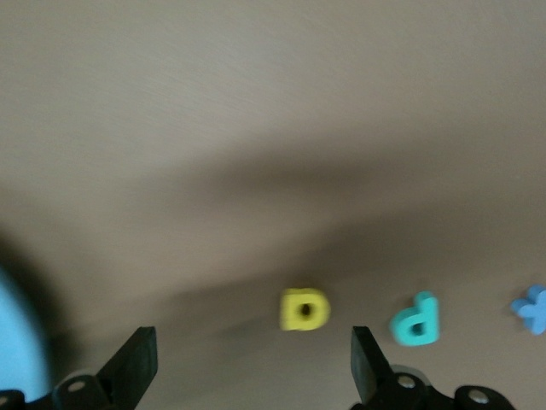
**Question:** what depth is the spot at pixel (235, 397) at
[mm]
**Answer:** about 211 millimeters

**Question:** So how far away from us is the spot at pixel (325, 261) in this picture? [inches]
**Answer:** about 7.6 inches

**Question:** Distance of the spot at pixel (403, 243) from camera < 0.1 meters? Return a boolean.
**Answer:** false

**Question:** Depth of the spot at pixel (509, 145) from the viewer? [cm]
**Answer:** about 18.2 centimeters

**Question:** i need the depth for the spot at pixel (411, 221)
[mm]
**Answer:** about 190 millimeters

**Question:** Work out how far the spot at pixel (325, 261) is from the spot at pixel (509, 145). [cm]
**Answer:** about 12.1 centimeters

